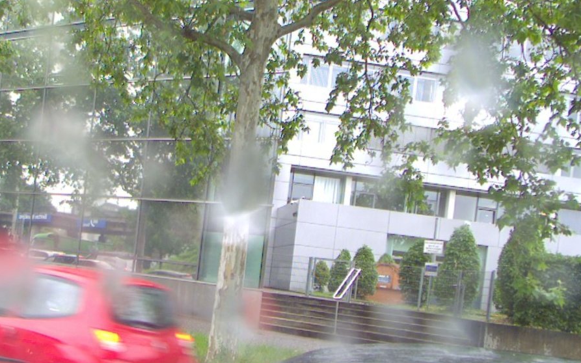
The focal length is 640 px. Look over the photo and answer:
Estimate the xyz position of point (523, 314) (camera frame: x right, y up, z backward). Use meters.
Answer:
(5.74, -3.23, -16.81)

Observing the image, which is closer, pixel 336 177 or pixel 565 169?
pixel 565 169

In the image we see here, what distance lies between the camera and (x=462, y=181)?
4734 centimetres

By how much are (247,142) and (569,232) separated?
4635 millimetres

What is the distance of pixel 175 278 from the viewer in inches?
801

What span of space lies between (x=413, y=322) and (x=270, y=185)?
5.62m

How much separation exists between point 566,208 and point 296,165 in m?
35.8

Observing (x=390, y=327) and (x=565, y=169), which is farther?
(x=390, y=327)

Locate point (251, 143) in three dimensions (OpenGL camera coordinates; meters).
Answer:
(-0.61, 0.55, -10.02)

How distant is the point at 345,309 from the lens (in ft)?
63.5

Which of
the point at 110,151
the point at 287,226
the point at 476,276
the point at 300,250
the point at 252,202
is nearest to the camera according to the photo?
the point at 252,202

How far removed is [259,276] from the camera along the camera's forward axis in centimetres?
1940

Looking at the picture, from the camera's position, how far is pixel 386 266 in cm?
3356

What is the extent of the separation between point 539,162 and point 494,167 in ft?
1.76

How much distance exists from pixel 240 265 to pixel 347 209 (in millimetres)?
29369

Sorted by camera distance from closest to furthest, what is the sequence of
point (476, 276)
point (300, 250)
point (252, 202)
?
point (252, 202), point (476, 276), point (300, 250)

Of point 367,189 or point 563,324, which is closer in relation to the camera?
point 563,324

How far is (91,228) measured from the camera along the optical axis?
22.2 meters

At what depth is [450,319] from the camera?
18.5 metres

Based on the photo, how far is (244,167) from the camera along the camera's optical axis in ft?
32.6

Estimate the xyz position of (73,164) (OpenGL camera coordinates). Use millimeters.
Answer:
(-11320, 936, -32818)

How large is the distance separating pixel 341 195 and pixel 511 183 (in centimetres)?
3792

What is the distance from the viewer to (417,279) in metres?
24.0
